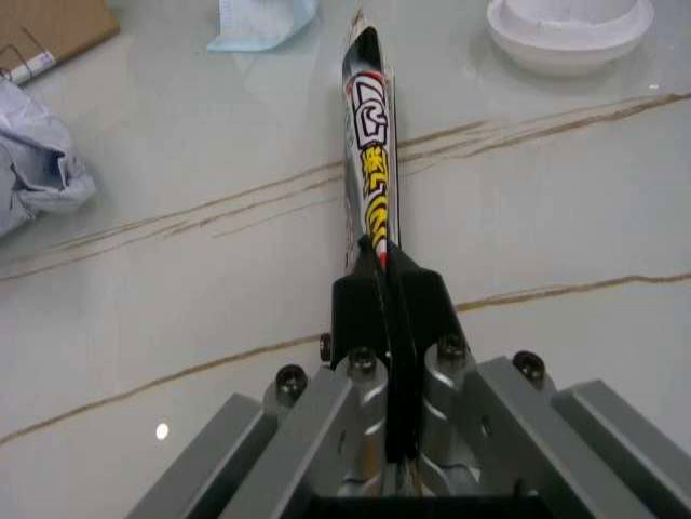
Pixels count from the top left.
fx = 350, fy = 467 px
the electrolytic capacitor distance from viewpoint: Can't see any electrolytic capacitor
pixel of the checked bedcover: Not in this picture
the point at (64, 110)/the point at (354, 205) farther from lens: The point at (64, 110)
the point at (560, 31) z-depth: 9 in
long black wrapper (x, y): (370, 185)
